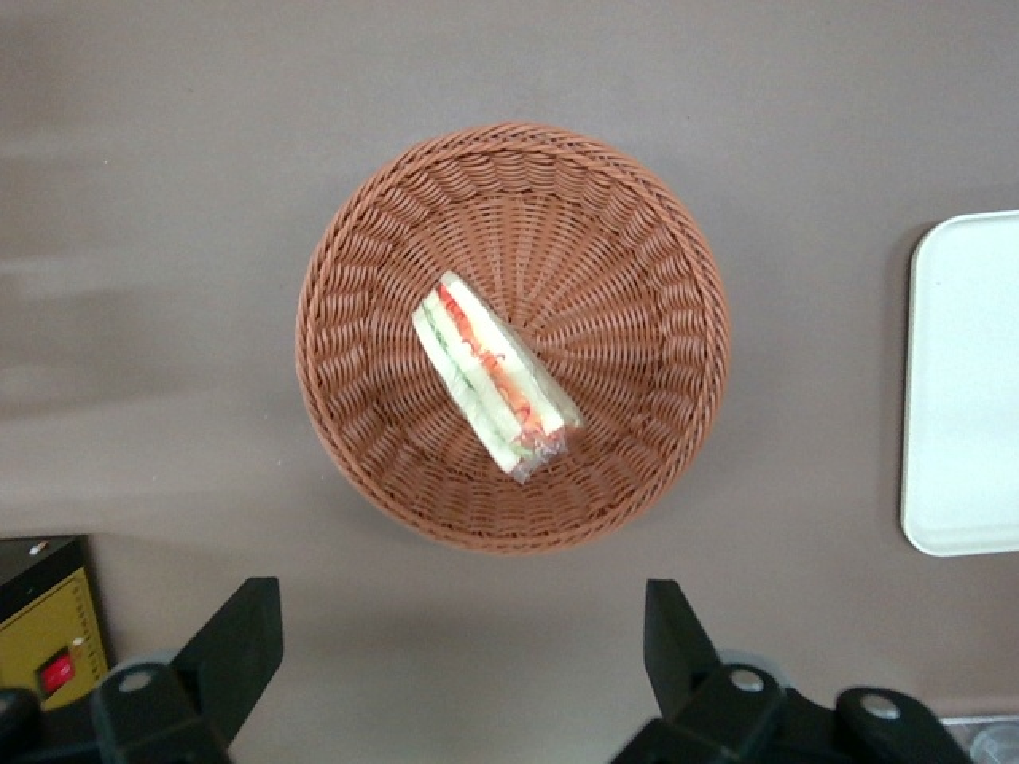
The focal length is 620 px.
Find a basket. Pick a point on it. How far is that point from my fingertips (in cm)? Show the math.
Where the fingertips would meet: pixel (468, 588), depth ≈ 16.3 cm
Basket: pixel (639, 241), depth ≈ 42.7 cm
Ahead = object depth - fingertip depth = 42.7 - 16.3 = 26.4 cm
Right of the fingertips ≈ 9.9 cm
Down from the fingertips ≈ -15.6 cm
Total distance = √(ahead² + right² + down²) = √(26.4² + 9.9² + (-15.6)²) = 32.2 cm
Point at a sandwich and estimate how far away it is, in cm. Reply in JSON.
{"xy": [495, 379], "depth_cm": 37.4}
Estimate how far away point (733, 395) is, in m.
0.477
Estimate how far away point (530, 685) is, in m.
0.533
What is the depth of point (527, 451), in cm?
35.3
